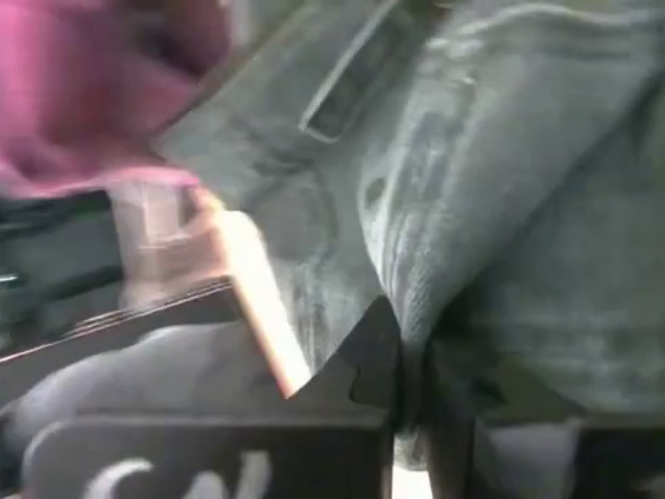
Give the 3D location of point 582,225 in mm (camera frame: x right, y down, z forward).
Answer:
(62, -6, 106)

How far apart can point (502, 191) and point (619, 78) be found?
1.59 inches

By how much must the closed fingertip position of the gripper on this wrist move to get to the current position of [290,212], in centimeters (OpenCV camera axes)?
(-3.2, -3.1, 4.5)

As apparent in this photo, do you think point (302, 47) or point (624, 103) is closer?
point (624, 103)

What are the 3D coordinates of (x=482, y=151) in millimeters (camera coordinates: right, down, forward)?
(36, -23, 103)

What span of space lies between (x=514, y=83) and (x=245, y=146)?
8.8 centimetres

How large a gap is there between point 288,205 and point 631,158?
101mm

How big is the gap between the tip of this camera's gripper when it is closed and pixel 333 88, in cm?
8.2

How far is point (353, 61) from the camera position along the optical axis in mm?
143

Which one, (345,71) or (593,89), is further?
(345,71)

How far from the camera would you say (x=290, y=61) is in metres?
0.14

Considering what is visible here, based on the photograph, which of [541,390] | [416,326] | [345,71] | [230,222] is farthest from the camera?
[230,222]

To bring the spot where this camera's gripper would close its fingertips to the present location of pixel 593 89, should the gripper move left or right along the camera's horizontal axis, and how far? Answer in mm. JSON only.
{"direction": "right", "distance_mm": 45}

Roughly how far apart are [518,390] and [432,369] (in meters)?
0.02

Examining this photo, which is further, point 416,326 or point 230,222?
point 230,222

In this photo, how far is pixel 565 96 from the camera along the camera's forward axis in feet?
0.34

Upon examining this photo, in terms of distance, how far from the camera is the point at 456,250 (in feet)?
0.30

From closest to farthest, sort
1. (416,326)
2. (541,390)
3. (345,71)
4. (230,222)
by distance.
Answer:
(541,390) < (416,326) < (345,71) < (230,222)

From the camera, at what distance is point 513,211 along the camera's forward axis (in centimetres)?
10.4

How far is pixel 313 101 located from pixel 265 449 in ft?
0.43

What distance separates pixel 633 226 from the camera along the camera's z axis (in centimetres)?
10.6

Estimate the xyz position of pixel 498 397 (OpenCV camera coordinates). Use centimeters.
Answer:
(2.3, 2.0, 5.9)

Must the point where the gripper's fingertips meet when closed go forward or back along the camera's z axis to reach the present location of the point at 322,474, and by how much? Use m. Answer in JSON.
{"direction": "back", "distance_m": 0.073}

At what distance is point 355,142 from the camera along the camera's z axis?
0.482 ft

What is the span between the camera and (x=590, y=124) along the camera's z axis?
0.342ft

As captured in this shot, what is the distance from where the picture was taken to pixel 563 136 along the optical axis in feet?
0.34
